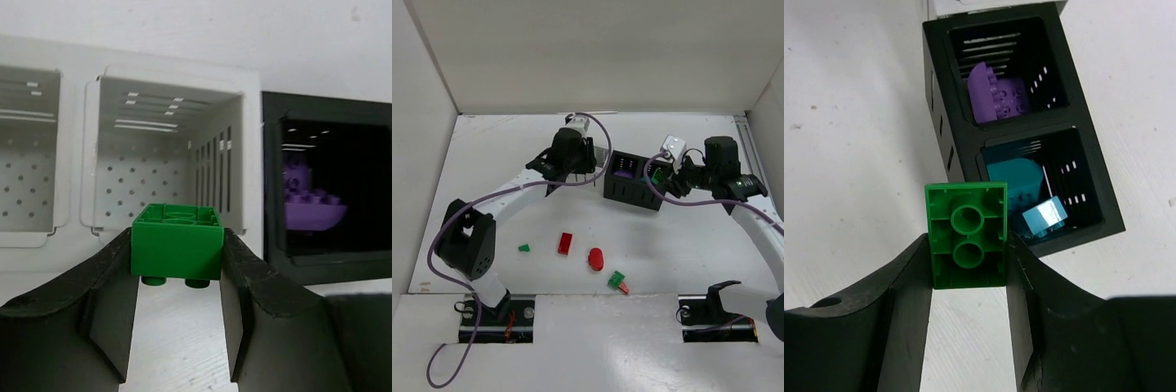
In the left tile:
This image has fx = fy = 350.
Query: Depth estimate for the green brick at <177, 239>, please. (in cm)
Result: 11.9 centimetres.
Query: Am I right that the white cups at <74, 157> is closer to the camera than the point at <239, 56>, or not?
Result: Yes.
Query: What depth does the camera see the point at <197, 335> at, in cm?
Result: 29.6 centimetres.
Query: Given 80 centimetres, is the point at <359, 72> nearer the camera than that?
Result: Yes.
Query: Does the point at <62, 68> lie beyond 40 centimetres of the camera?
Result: No.
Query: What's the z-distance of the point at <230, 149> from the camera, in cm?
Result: 19.5 centimetres.
